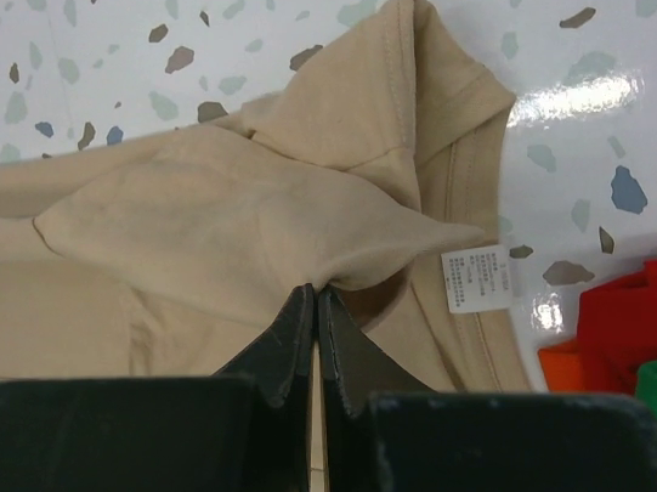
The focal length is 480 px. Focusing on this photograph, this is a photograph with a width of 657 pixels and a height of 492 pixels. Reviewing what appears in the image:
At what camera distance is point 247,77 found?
0.257 m

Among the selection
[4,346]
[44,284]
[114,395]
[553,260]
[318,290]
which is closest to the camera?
[114,395]

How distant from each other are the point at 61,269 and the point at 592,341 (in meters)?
0.314

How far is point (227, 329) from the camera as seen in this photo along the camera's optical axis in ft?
0.943

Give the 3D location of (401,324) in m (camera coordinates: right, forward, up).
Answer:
(0.037, 0.246, -0.040)

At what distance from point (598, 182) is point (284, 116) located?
0.478ft

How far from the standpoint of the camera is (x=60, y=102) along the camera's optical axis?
298 millimetres

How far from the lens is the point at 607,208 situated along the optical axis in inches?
8.39

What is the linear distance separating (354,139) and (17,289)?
277 mm

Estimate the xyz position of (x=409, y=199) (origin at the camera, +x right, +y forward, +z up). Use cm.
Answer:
(3.5, 20.5, 2.0)

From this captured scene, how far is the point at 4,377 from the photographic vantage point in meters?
0.354

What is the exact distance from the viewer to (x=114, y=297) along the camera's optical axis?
307 millimetres

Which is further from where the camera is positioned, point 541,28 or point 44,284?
point 44,284

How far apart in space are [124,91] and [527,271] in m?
0.247

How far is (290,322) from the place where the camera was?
0.364 feet

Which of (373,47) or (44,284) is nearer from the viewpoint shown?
(373,47)

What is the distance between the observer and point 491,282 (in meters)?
0.234

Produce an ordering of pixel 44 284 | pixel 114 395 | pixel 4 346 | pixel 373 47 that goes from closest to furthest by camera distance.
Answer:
pixel 114 395 < pixel 373 47 < pixel 44 284 < pixel 4 346

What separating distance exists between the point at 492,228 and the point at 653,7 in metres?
0.111

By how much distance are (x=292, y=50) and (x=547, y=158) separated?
0.449ft

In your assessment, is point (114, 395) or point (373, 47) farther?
point (373, 47)

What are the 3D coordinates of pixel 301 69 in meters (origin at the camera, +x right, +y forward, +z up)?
(-0.012, 0.218, 0.081)

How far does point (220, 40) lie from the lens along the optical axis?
25.8 centimetres
